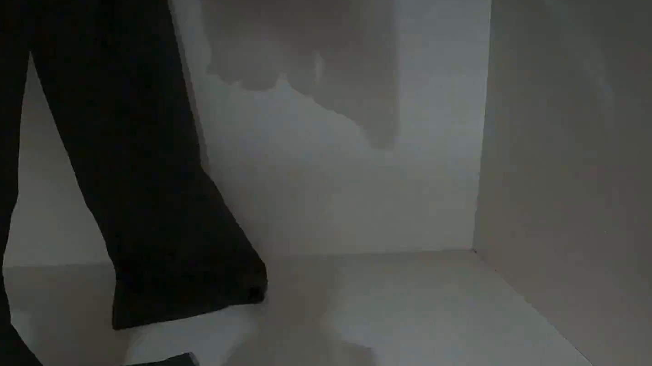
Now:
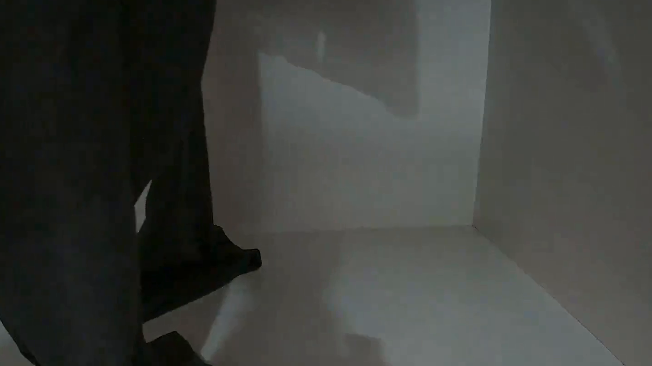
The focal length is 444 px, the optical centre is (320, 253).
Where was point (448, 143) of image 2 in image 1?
[445, 168]
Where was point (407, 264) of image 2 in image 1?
[406, 287]
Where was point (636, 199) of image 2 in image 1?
[625, 227]
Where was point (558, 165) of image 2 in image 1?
[551, 192]
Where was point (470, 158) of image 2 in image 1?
[466, 183]
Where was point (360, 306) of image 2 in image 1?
[359, 329]
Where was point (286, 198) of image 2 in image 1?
[288, 223]
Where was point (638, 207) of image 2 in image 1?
[626, 234]
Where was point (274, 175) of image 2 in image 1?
[276, 200]
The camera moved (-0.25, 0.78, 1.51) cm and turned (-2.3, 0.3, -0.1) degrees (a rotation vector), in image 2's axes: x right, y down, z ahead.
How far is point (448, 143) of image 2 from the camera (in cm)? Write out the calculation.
Match in image 1: (445, 168)
Lens distortion: small
Without the rotation = (445, 168) rotated by (2.3, -0.3, 0.1) degrees = (444, 150)
Parallax in y = 150 - 143 = 7 px, too small to triangulate
Depth by eye ≈ 66.9 cm
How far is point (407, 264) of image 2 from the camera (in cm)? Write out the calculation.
Match in image 1: (406, 287)
Lens distortion: small
Without the rotation = (406, 287) rotated by (2.3, -0.3, 0.1) degrees = (403, 269)
Parallax in y = 269 - 264 = 5 px, too small to triangulate
Depth by eye ≈ 59.2 cm
